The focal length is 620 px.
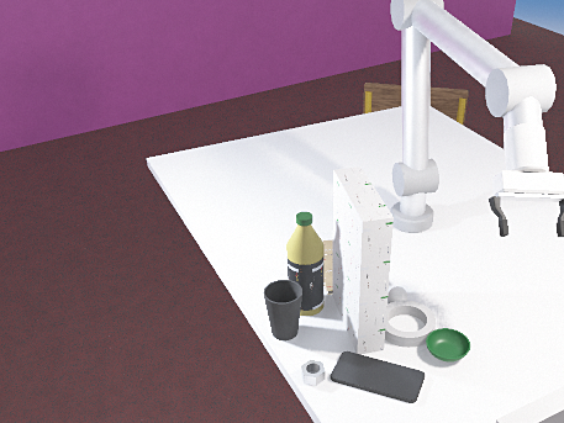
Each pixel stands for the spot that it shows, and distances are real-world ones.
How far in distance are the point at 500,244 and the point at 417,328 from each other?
0.364m

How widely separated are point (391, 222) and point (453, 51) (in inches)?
14.88

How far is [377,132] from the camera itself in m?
1.926

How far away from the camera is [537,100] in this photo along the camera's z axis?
981 millimetres

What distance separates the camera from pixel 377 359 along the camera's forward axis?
1080 millimetres

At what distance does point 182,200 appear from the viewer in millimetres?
1606

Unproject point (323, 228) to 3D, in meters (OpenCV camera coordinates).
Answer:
(0.099, 0.041, 1.469)

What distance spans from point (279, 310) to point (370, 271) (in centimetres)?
19.0

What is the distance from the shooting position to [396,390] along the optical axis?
1.015 metres

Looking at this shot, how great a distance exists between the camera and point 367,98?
2554 millimetres

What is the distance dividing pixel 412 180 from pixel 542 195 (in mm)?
441

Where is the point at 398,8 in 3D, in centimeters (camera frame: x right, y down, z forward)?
(23.7, -41.3, 128.2)

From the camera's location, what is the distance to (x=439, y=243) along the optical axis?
1.397 meters

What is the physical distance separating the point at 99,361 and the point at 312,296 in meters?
1.536

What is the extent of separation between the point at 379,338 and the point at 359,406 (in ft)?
0.457

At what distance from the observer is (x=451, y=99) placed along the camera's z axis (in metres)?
2.483

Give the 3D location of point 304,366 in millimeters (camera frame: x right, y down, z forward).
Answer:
(38, 268, 1058)

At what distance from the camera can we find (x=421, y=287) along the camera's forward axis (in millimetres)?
1261
